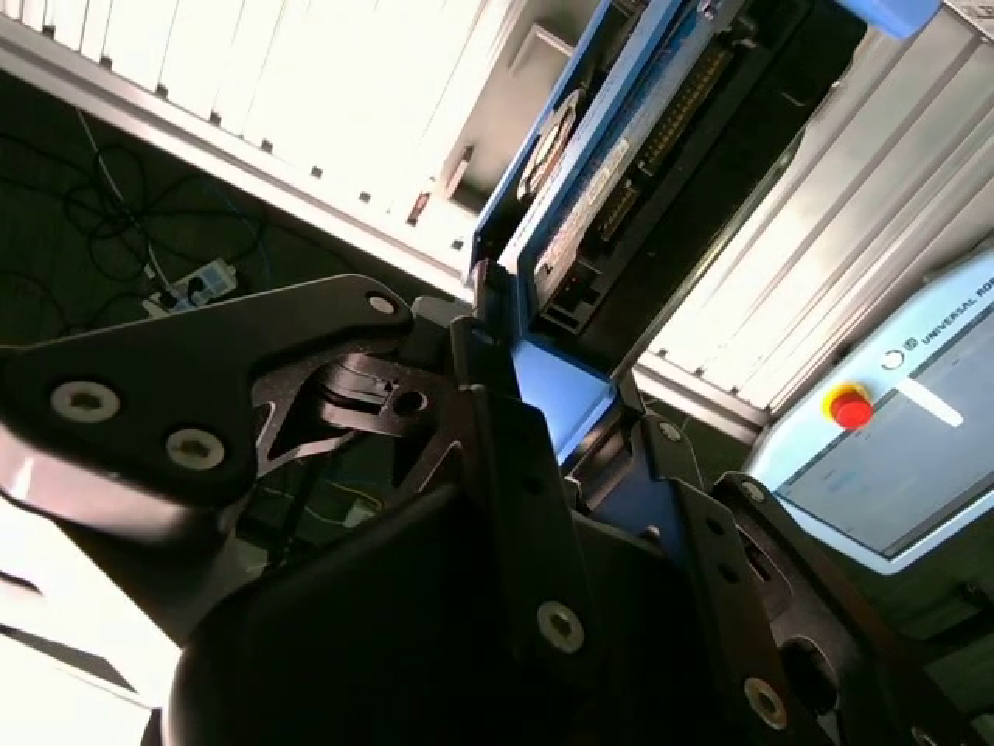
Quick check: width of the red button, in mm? Maybe 31 millimetres.
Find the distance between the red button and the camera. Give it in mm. 490 millimetres, roughly.
